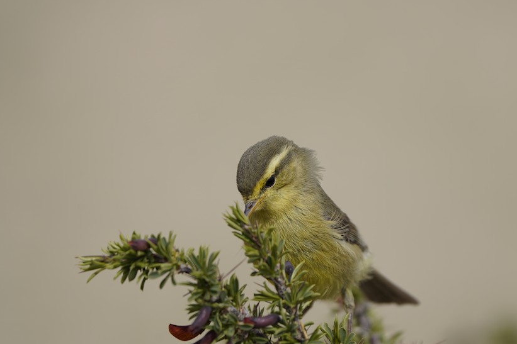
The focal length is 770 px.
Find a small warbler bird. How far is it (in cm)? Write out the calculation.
Pixel: (308, 221)
Edges: (248, 149), (376, 301)
Size in the image = √((376 − 248)² + (301 − 149)²) = 199 px
True size ≈ 6.7 cm
Distance from the camera = focal length × true size / size in the image = 770 × 6.7 / 199 = 25.9 cm
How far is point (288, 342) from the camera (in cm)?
15.4
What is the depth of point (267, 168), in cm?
25.8
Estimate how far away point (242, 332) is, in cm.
15.5
